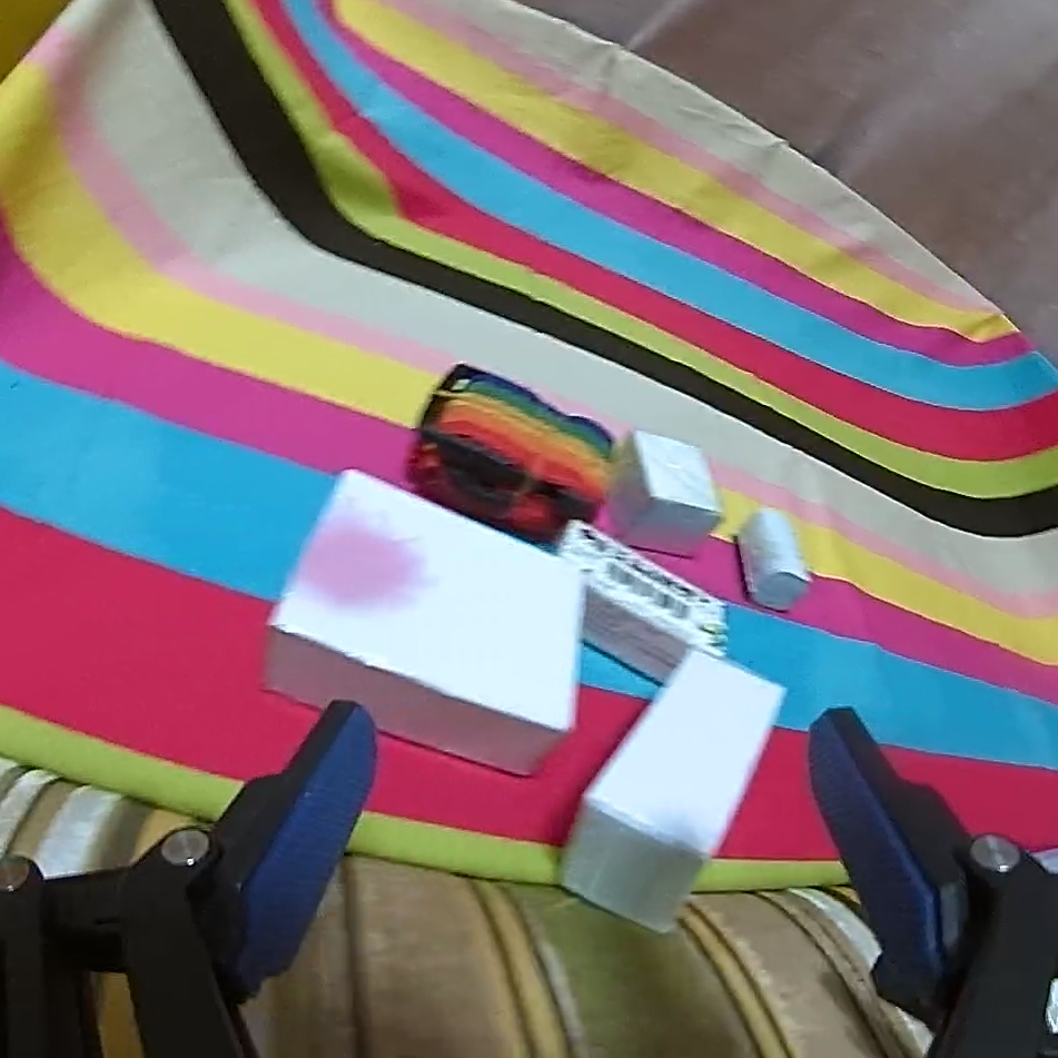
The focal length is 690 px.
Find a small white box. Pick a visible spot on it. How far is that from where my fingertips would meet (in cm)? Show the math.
Where the fingertips would meet: pixel (592, 711), depth ≈ 13.1 cm
Small white box: pixel (419, 613), depth ≈ 19.0 cm
Forward = object depth − fingertip depth = 19.0 − 13.1 = 5.9 cm
Right of the fingertips ≈ -4.9 cm
Down from the fingertips ≈ -1.2 cm
Distance = √(forward² + right² + down²) = √(5.9² + (-4.9)² + (-1.2)²) = 7.8 cm
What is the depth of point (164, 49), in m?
0.225
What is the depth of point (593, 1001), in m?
0.137
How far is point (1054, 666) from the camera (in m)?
0.485
